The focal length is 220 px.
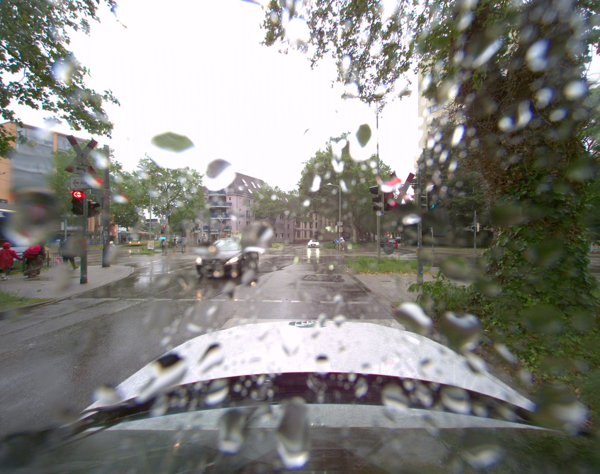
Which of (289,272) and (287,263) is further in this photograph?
(287,263)

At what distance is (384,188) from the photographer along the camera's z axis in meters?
7.04

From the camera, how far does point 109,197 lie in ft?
26.7

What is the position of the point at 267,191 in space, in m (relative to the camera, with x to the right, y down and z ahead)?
(-8.72, -10.34, 53.93)

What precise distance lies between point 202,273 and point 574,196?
112ft

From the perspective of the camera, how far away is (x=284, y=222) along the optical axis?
6922 centimetres

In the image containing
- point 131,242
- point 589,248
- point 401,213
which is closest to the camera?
point 401,213

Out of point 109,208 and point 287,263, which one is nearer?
point 109,208

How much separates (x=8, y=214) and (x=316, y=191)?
2955 cm

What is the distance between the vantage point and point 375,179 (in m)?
7.20

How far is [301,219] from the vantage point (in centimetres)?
6285

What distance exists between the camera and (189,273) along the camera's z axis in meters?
9.60

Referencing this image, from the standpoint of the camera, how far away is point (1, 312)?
4454mm

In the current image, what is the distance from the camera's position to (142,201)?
100 feet

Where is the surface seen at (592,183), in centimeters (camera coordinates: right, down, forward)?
(2765, -493, 2154)

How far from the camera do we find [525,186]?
24.3m

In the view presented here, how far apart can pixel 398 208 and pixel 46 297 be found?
10.0m

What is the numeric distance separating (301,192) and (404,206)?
93.5 feet

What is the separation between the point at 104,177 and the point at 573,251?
35.5m

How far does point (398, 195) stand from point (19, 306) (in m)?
9.65

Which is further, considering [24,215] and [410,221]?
[410,221]

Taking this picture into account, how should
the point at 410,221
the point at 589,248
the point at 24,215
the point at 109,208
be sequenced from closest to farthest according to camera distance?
the point at 109,208 → the point at 24,215 → the point at 589,248 → the point at 410,221

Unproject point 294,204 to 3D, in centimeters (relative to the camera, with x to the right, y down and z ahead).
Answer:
(-264, -881, 6352)
